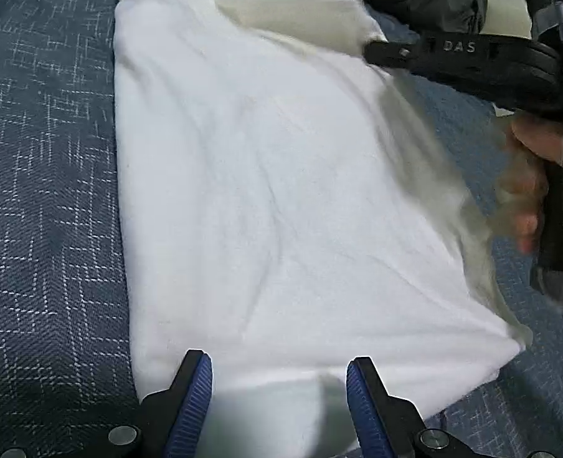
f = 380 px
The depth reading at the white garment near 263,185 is 18.4 centimetres.
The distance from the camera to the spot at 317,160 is 22.0 centimetres.
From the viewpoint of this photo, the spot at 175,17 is 21.7 centimetres away.
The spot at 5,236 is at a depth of 9.9 centimetres.
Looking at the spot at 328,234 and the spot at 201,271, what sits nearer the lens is the spot at 201,271.
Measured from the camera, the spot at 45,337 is 9.2 centimetres away.
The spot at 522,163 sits 19.5 centimetres from the camera.
